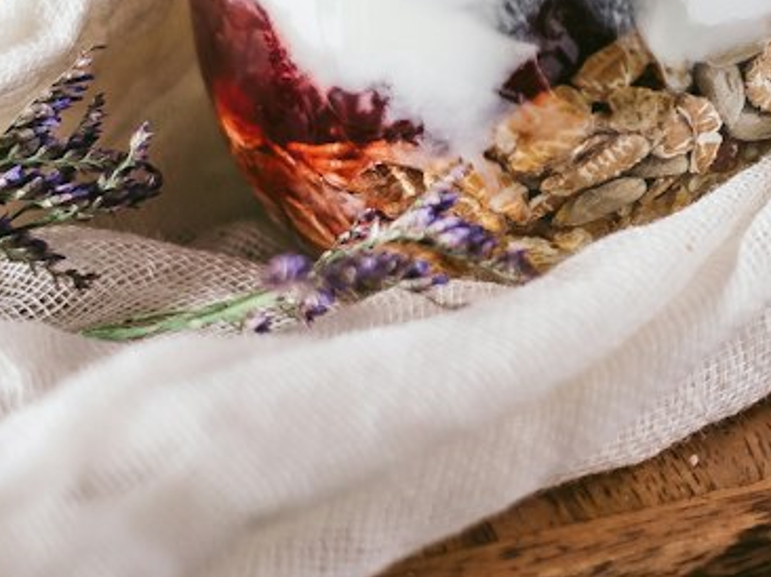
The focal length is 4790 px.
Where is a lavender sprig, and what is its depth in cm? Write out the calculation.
Location: (350, 270)
Edge pixels: (87, 337), (498, 232)
Apparent size = √((498 - 87)² + (337 - 232)²) = 424 px
Physical size ≈ 4.0 cm
Distance from the camera = focal length × physical size / apparent size = 4790 × 4.0 / 424 = 45.2 cm
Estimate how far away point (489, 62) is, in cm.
44.8
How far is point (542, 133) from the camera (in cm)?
45.3
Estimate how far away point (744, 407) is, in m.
0.463
